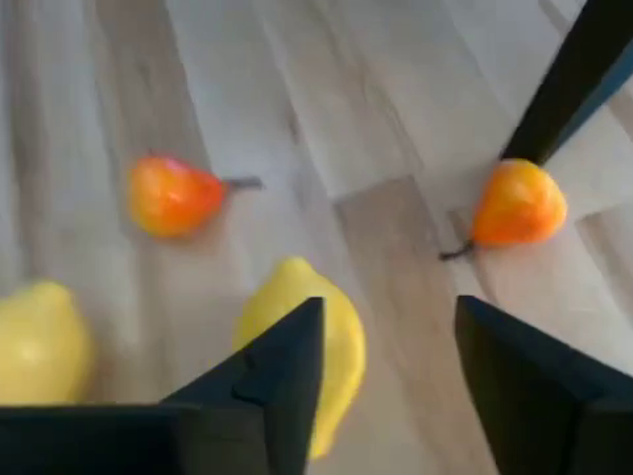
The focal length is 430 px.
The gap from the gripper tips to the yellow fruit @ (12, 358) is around 121 millimetres.
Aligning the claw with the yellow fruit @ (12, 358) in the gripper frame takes 118 millimetres left and 25 millimetres down.
